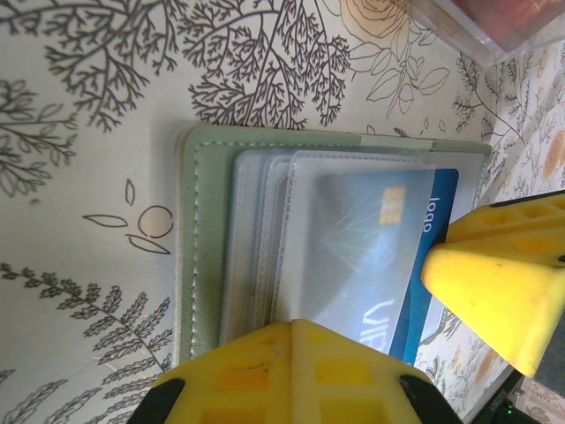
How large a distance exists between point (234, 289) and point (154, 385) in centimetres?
2.9

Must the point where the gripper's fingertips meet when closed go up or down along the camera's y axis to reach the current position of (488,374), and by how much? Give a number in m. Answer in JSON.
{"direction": "down", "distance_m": 0.133}

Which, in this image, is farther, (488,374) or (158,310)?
(488,374)

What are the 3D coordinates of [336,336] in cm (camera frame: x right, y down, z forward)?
(1.2, 2.9, 8.0)

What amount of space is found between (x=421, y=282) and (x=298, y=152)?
0.243 feet

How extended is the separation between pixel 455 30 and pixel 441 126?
1.40 inches

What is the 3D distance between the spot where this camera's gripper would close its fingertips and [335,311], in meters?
0.022

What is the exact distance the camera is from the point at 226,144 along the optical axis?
0.076m

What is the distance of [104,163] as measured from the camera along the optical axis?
0.062 m

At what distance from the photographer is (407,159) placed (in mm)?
110

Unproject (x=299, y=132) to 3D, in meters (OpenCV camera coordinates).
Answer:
(0.004, -0.021, 0.089)

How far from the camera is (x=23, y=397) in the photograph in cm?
6.4

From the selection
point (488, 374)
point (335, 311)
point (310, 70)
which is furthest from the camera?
point (488, 374)

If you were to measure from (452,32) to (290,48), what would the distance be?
7.4cm

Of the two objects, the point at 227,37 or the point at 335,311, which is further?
the point at 335,311

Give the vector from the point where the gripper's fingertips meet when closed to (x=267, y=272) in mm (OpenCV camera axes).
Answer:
(-6, -19, -5)

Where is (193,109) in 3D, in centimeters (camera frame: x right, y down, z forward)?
(-1.9, -2.1, 7.0)

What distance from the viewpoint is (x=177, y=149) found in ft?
0.231

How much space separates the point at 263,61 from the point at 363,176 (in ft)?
0.138

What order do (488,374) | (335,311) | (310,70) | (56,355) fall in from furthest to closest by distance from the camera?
(488,374)
(335,311)
(310,70)
(56,355)

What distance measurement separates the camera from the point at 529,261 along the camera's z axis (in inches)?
3.61

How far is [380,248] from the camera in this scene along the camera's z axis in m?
0.112

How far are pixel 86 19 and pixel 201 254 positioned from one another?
49 mm

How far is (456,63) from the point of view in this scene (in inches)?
5.23

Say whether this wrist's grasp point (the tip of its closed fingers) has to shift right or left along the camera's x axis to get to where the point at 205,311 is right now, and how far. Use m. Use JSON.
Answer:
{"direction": "left", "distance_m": 0.022}

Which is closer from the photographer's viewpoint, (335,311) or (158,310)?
(158,310)

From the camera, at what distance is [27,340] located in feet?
0.203
